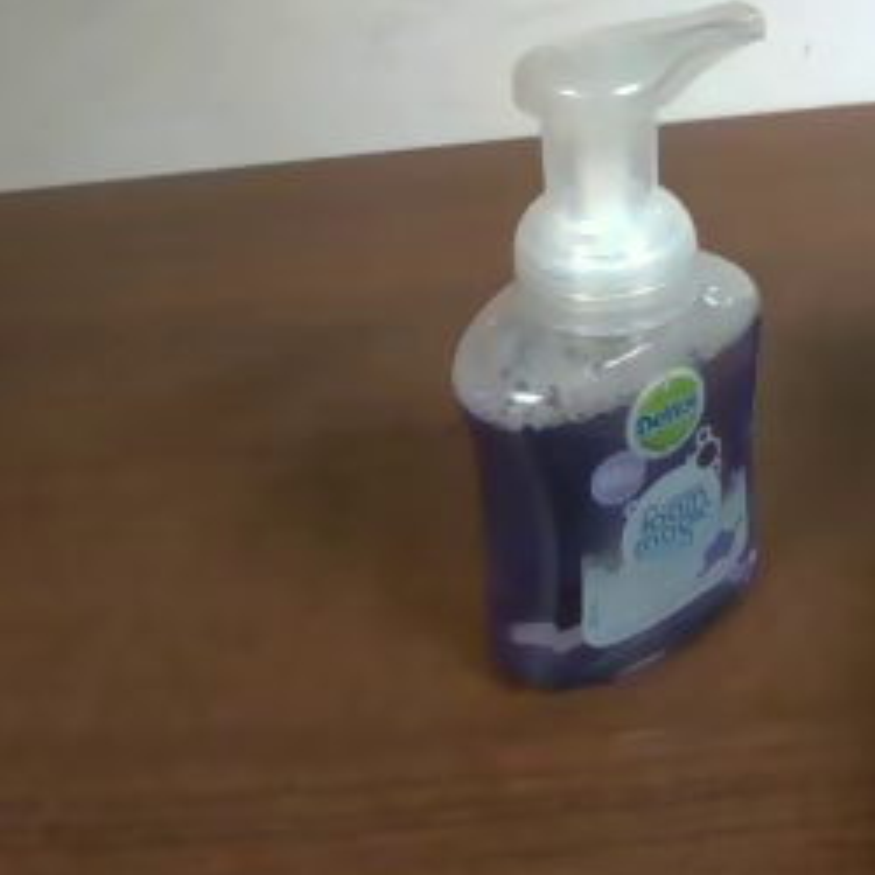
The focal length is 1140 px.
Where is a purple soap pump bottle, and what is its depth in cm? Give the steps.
Pixel: (607, 351)
Edges: (460, 344), (754, 347)
Apparent size = √((754 − 460)² + (347 − 344)²) = 294 px
True size ≈ 7.0 cm
Depth = focal length × true size / apparent size = 1140 × 7.0 / 294 = 27.1 cm
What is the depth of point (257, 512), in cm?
38.5
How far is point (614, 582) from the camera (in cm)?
28.5
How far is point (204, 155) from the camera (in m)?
0.648
